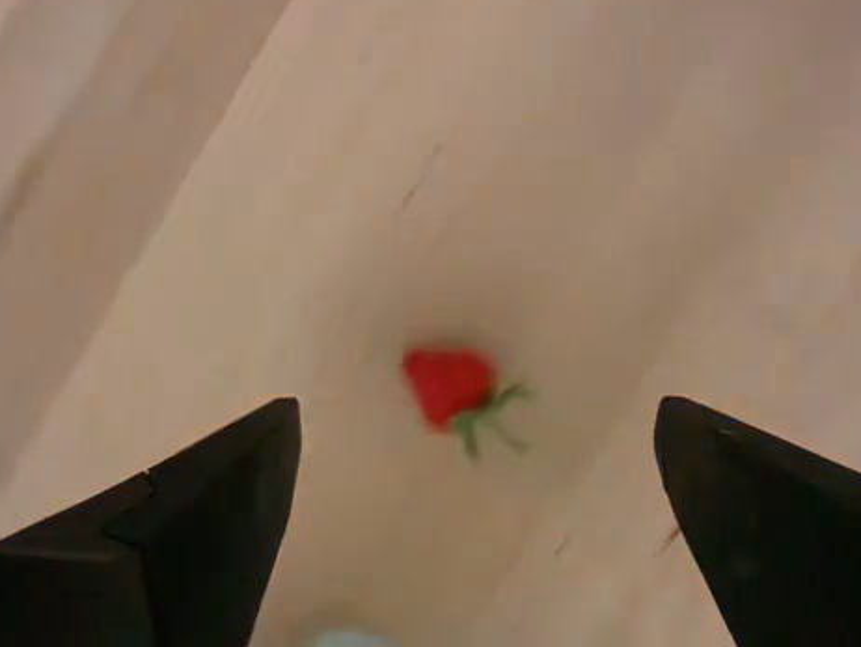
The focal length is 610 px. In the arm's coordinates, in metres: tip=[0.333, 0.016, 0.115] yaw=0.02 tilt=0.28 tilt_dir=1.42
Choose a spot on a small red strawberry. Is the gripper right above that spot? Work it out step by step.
Small red strawberry: pixel (450, 386)
Spot straight below the gripper: (420, 345)
Gap right in the picture ≈ 0.011 m
Gap up in the picture ≈ -0.016 m
Picture right, in the arm's axes = (cos(yaw), sin(yaw)) = (cos(0.02), sin(0.02)) = (1.000, 0.020)
Picture up, in the arm's axes = (-sin(yaw), cos(yaw)) = (-0.020, 1.000)
Move = gap right · picture right + gap up · picture up = 0.011 · (1.000, 0.020) + (-0.016) · (-0.020, 1.000) = (0.011, -0.016) m
Target = tip + move = (0.333, 0.016) + (0.011, -0.016) = (0.344, 0.000) m
Distance to move = √(0.011² + (-0.016)²) = 0.019 m
Lined up (within 0.02 m)? 0.019 < 0.02, so yes
